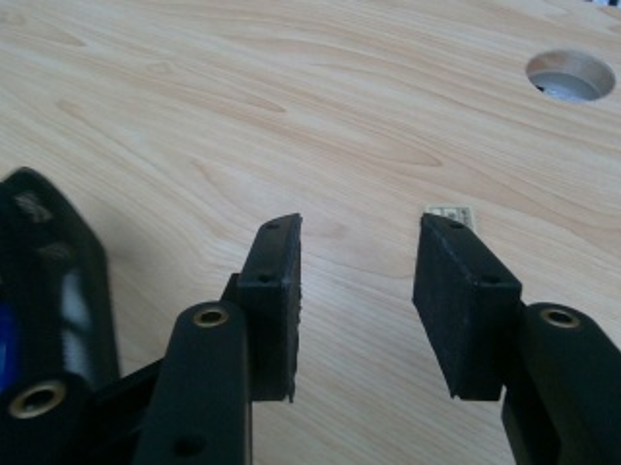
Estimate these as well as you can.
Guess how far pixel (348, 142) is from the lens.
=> 23.6 centimeters
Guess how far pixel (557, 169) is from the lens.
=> 21.3 centimeters
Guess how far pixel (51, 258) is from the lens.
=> 13.7 centimeters
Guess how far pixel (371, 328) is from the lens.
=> 17.7 centimeters
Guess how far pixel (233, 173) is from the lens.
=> 23.1 centimeters
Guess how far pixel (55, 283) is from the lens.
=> 13.1 centimeters
